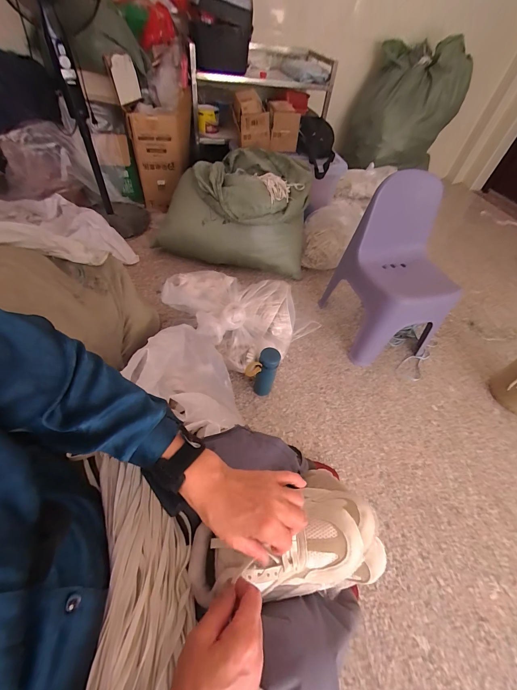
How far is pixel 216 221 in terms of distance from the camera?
1229mm

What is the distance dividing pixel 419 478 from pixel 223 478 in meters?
0.829

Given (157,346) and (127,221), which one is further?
(127,221)

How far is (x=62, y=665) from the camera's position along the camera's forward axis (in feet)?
0.737

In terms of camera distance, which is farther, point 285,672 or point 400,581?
point 400,581

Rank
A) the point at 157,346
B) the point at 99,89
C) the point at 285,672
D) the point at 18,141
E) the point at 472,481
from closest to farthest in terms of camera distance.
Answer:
the point at 285,672, the point at 157,346, the point at 472,481, the point at 99,89, the point at 18,141

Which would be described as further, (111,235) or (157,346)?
(111,235)

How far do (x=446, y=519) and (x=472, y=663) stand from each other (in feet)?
0.941

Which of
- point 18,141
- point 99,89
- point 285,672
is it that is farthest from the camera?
point 18,141

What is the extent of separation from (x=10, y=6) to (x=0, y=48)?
18.31 inches

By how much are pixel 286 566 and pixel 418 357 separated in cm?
106.8

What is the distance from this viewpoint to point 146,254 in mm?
1444

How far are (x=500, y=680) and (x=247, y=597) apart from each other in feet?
2.672

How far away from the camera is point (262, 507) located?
0.299m

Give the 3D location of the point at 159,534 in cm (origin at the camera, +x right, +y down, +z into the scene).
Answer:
(-12.6, 24.1, 35.6)

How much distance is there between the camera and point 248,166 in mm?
1295

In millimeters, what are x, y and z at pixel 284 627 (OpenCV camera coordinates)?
(30, 316, 313)

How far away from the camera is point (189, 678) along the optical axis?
228 millimetres

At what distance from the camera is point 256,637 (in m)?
0.253

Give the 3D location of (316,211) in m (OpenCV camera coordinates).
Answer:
(0.286, -0.653, 1.372)

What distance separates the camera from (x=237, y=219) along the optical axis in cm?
118.7

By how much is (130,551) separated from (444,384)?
3.863 ft

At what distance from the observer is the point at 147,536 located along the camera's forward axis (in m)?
0.342
